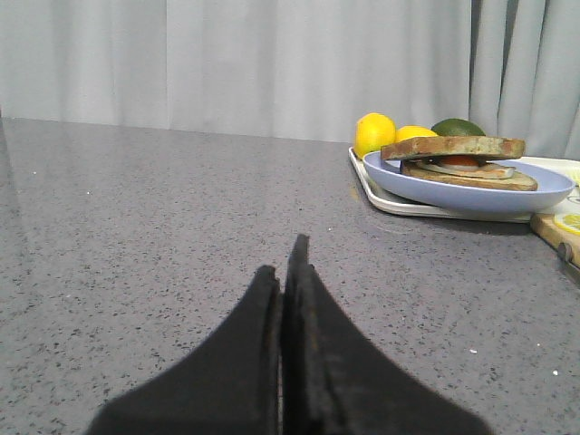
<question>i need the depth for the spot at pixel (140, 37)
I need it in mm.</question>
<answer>729 millimetres.</answer>
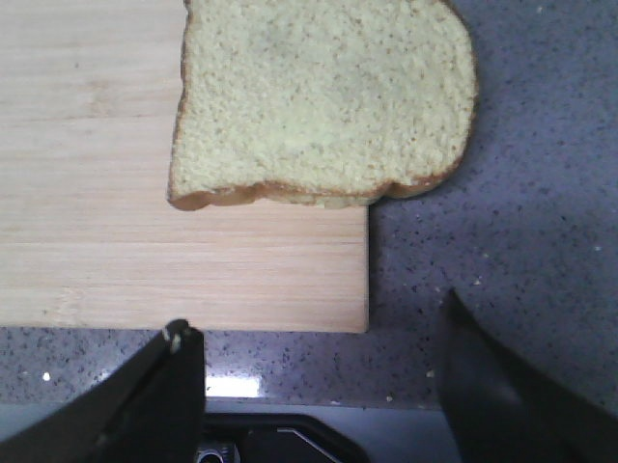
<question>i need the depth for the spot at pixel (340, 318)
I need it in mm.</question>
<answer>215 millimetres.</answer>
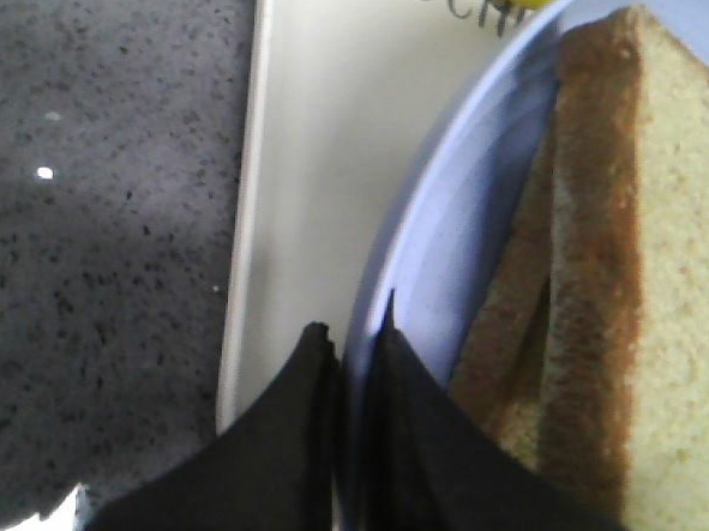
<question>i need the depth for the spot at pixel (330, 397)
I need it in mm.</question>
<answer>109 millimetres.</answer>
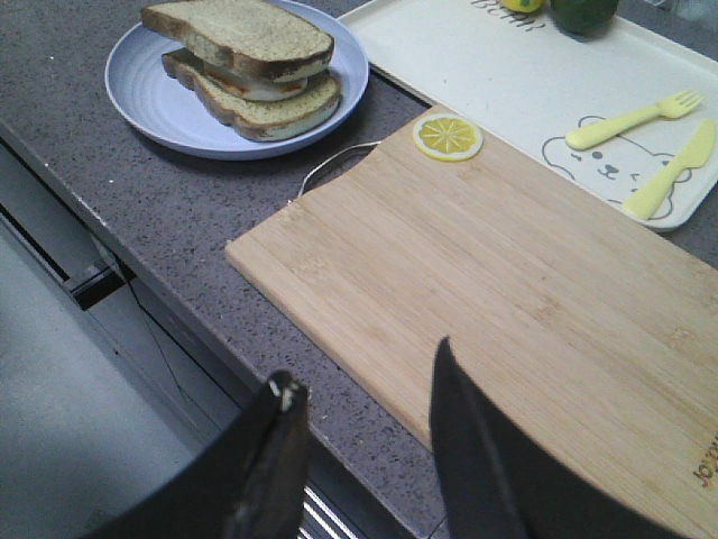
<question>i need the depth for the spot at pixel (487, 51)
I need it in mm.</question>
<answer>569 millimetres.</answer>
